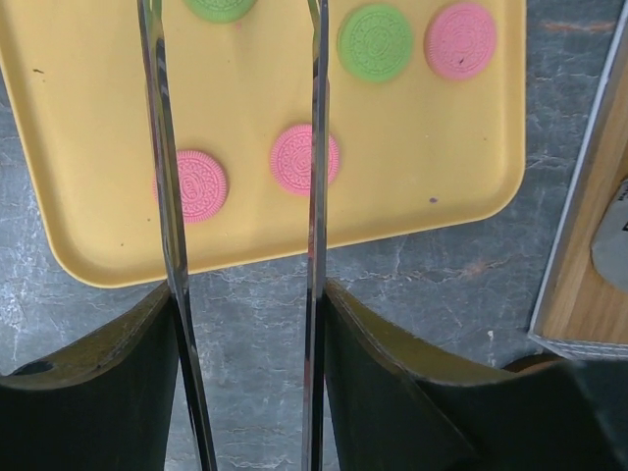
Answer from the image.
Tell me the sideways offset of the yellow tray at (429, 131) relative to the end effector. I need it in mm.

Looks like 117 millimetres right.

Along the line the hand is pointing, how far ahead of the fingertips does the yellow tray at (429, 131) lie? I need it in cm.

14.6 centimetres forward.

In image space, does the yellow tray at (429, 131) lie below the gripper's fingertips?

No.

